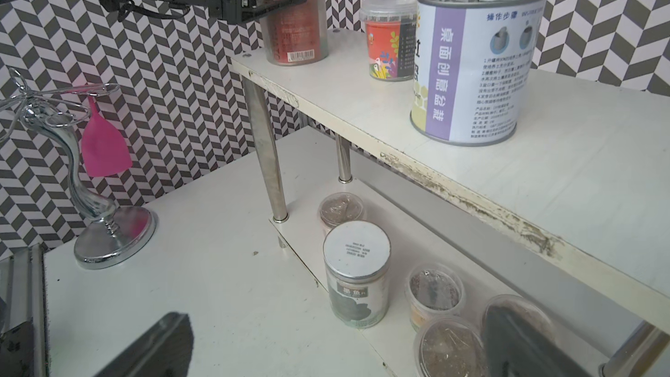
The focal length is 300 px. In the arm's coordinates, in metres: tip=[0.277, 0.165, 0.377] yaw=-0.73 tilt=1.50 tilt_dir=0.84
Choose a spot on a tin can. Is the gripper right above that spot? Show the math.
Tin can: pixel (476, 21)
Where the gripper would land: (326, 357)
Error right in the image ≈ 0.088 m
Error up in the image ≈ 0.123 m
Image right, in the arm's axes = (cos(yaw), sin(yaw)) = (cos(-0.73), sin(-0.73)) = (0.745, -0.667)
Image up, in the arm's axes = (-sin(yaw), cos(yaw)) = (0.667, 0.745)
Move = error right × image right + error up × image up = 0.088 × (0.745, -0.667) + 0.123 × (0.667, 0.745) = (0.148, 0.033) m
Target = tip + move = (0.277, 0.165) + (0.148, 0.033) = (0.425, 0.198) m
Length of the move = √(0.148² + 0.033²) = 0.152 m
Lined up (within 0.02 m)? 0.152 ≥ 0.02, so no
